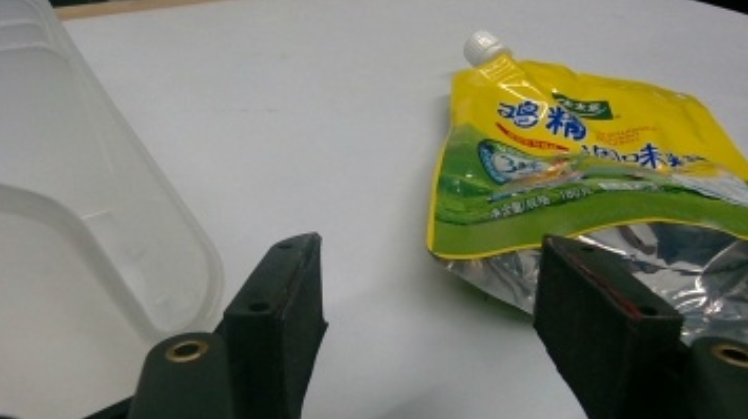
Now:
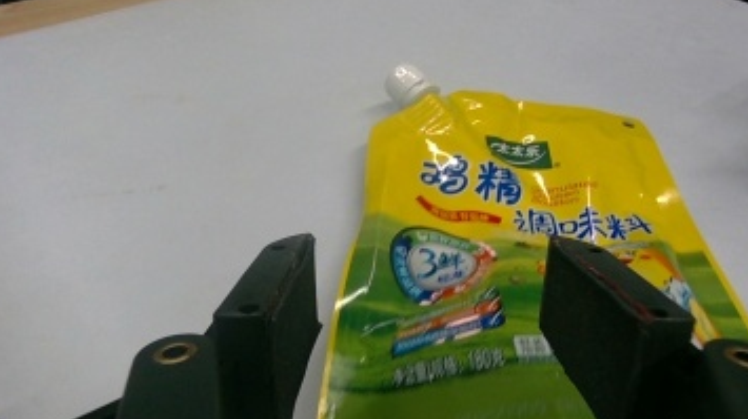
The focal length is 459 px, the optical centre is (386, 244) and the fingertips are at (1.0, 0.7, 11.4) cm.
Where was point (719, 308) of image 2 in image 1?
out of view
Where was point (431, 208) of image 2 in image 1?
[508, 133]
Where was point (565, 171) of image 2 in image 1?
[625, 121]
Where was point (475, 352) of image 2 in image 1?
[564, 191]
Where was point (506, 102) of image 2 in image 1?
[568, 72]
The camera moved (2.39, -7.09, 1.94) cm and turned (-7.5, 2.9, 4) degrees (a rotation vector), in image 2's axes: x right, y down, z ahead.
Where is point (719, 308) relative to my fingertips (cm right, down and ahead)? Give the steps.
Match in image 1: out of view, so can't triangulate
Depth ≈ 16.7 cm
Right of the camera ≈ 12.3 cm
Down from the camera ≈ 2.3 cm
Offset = (right, down, depth) - fingertips = (12.3, 2.3, 16.7) - (1.0, 0.7, 11.4) = (11.3, 1.6, 5.3) cm
Between the fingers? no
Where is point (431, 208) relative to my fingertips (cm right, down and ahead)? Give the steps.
Match in image 1: (508, 133)
Lens distortion: small
Corrected for the turn = (508, 133) rotated by (7.5, -2.9, -4) degrees = (478, 61)
Shift in y = 61 - 208 = -147 px
Pixels from centre = 61 - 244 = -183 px
Depth = (focal length × move down - pixels from centre × move ahead) / shift = (459 × (-7.09) - (-183) × 1.94) / (-147) = (-3254.31 - (-355.02)) / (-147) = -2899.29 / (-147) = 19.7 cm
Right of the camera = (x - centre x) × depth / focal length = (431 - 386) × 19.7 / 459 = 1.9 cm
Down from the camera = (y - centre y) × depth / focal length = (208 - 244) × 19.7 / 459 = -1.5 cm
Offset = (right, down, depth) - fingertips = (1.9, -1.5, 19.7) - (1.0, 0.7, 11.4) = (0.9, -2.2, 8.3) cm
Between the fingers? no
